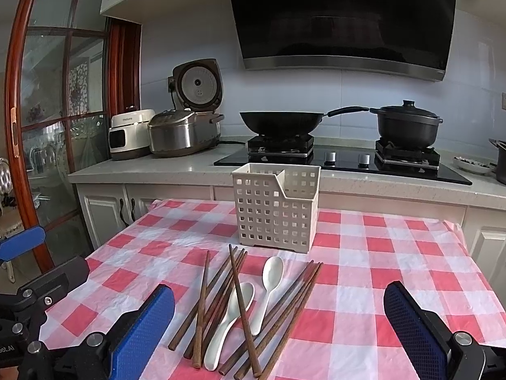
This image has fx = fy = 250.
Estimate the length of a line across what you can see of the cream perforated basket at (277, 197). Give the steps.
True size ≈ 16.2 cm
Opposite edges: (272, 247), (276, 164)
Size in the image = √((276 - 272)² + (247 - 164)²) = 83 px
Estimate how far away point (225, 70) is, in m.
1.10
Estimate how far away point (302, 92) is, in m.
1.07
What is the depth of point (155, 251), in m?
0.47
